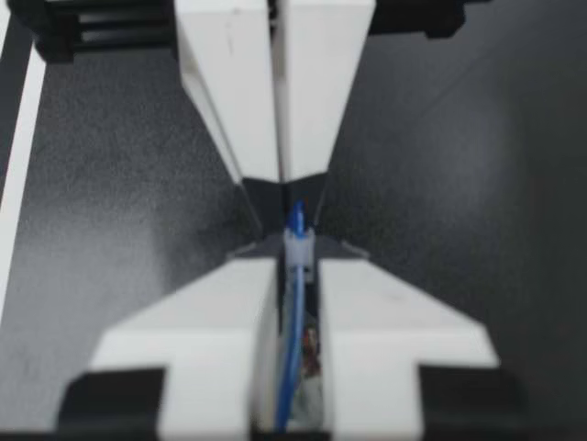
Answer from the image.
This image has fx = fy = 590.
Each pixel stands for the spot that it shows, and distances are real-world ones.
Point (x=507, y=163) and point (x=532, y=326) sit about 95 millimeters from each other.
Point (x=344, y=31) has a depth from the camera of 139 millimeters.
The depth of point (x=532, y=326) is 305 millimeters.
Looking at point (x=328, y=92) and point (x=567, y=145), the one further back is point (x=567, y=145).
